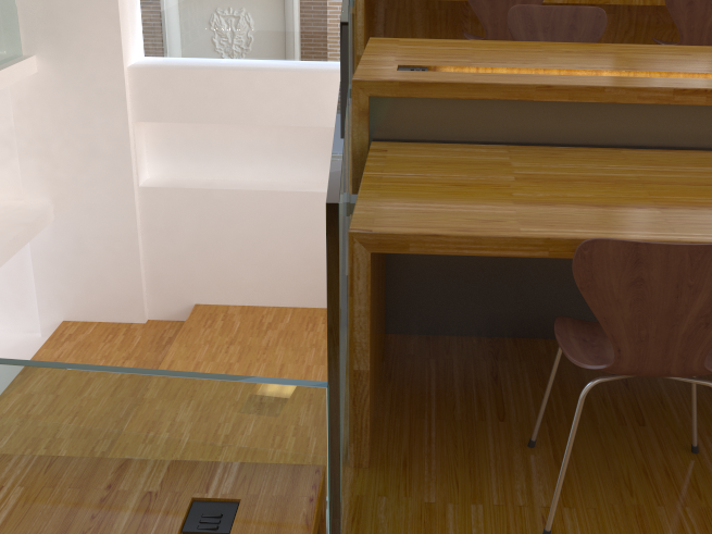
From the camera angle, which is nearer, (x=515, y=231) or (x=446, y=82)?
(x=515, y=231)

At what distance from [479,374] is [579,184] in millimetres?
649

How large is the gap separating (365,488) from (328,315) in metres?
0.60

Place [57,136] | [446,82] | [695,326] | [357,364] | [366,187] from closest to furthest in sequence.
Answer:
1. [695,326]
2. [357,364]
3. [366,187]
4. [446,82]
5. [57,136]

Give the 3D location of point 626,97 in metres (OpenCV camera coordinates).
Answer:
(0.77, -0.48, 2.69)

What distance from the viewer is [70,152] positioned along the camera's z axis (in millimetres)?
13216

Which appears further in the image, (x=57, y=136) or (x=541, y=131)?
(x=57, y=136)

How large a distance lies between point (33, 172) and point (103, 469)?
480 inches

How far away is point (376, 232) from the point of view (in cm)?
209

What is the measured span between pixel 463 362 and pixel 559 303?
359 millimetres

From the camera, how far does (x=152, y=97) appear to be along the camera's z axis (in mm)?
12952

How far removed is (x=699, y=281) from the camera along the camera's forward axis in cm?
182

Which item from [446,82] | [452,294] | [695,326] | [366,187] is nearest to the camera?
[695,326]

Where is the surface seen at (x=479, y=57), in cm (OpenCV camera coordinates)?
(40, -68, 309)

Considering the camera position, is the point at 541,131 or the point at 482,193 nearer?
the point at 482,193

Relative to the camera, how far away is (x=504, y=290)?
291cm

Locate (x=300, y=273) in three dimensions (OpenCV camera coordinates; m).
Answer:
(-0.78, 0.09, 13.75)

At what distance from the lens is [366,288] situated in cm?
215

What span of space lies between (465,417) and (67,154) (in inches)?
458

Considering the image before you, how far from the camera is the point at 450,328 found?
2968 millimetres

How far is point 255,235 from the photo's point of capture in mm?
13585

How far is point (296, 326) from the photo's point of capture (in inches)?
526

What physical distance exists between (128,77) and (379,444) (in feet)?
37.0
